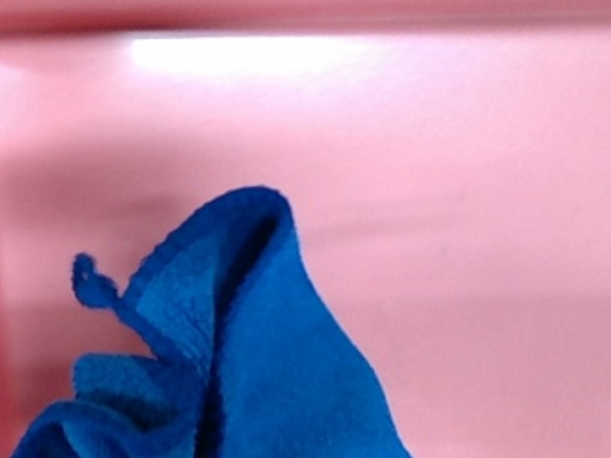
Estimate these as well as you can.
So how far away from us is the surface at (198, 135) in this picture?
25.2 cm
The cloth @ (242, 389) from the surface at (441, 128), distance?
15.0 cm
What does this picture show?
A crumpled blue cloth with a small loop at its edge lies on a smooth pink surface.
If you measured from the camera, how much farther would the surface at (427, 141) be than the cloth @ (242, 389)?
11.6 cm
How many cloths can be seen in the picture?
There is one cloth.
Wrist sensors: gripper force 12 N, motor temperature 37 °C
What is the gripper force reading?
12 N
